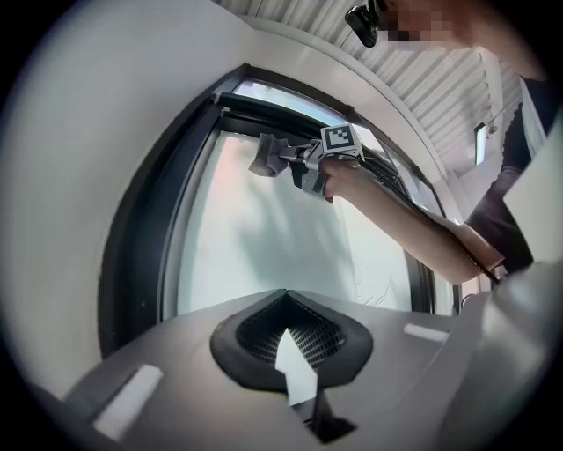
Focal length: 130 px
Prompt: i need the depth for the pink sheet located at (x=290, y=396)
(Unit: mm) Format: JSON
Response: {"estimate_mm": null}

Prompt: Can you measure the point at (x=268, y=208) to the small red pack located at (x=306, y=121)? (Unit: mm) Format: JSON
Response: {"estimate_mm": null}

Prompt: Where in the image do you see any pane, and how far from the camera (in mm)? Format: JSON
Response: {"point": [263, 247], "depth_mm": 278}

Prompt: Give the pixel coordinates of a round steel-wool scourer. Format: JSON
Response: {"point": null}

